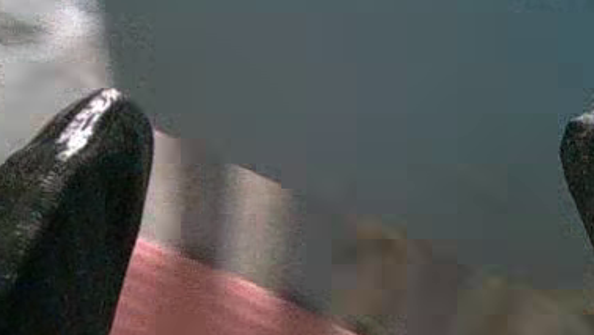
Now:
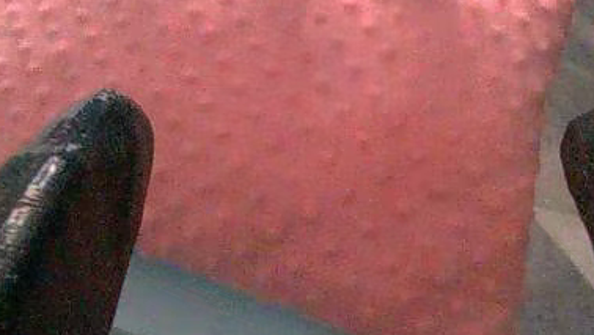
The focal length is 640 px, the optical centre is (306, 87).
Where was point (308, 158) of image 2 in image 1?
out of view
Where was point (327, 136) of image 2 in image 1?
out of view
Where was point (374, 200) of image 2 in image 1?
out of view
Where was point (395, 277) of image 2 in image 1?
out of view
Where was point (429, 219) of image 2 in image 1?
out of view
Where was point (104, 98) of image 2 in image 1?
on the gripper
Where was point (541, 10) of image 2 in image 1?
out of view
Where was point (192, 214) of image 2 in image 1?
out of view
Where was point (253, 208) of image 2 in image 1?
out of view
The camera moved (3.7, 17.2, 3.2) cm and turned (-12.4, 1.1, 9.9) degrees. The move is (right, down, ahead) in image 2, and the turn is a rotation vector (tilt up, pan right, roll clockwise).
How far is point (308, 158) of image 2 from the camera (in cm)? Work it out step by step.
Match in image 1: out of view, so can't triangulate
Estimated depth: about 32.8 cm
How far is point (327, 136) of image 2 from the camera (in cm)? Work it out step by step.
Match in image 1: out of view, so can't triangulate
Estimated depth: about 33.1 cm
